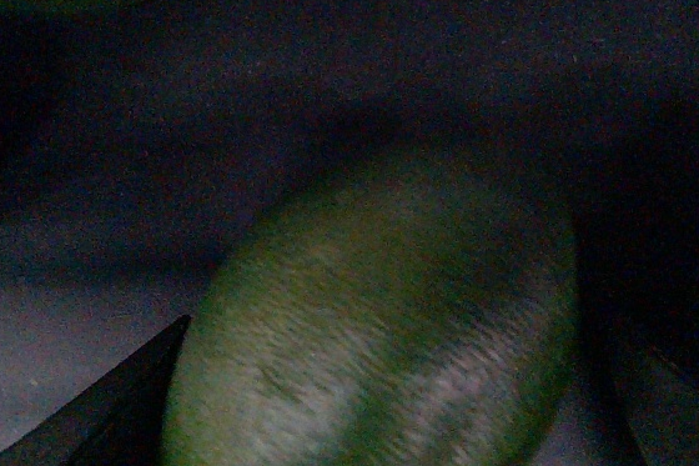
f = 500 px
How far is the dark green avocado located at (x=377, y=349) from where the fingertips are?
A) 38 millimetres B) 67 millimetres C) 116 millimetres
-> A) 38 millimetres
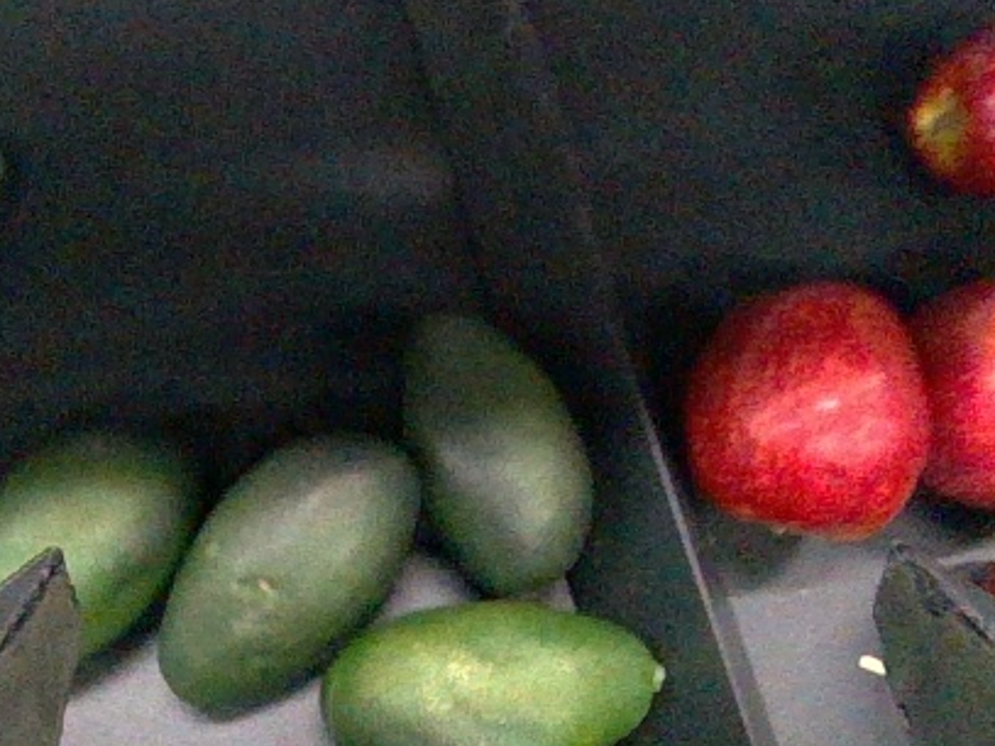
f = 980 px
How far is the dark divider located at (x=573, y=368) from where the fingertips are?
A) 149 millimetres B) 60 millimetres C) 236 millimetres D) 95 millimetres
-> C) 236 millimetres
